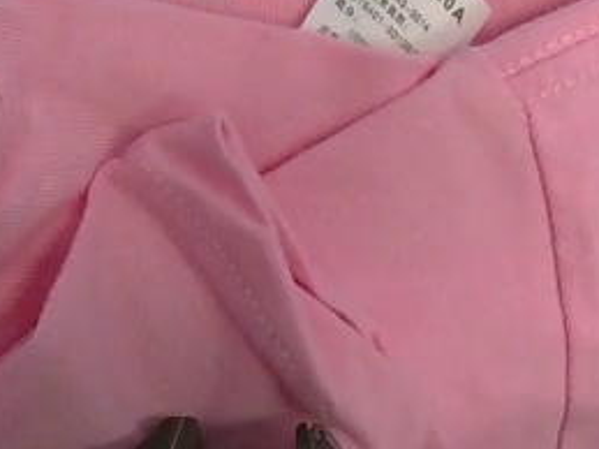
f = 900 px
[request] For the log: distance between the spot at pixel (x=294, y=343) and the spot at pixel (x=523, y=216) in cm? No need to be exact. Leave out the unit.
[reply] 5
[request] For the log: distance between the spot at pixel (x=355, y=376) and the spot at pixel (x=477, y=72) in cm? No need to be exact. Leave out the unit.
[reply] 6
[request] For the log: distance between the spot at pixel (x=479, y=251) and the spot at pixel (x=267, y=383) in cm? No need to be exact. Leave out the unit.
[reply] 5
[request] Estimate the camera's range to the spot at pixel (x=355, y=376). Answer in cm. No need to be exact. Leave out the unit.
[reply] 15
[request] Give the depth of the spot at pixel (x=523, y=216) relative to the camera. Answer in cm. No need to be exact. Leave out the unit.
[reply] 17
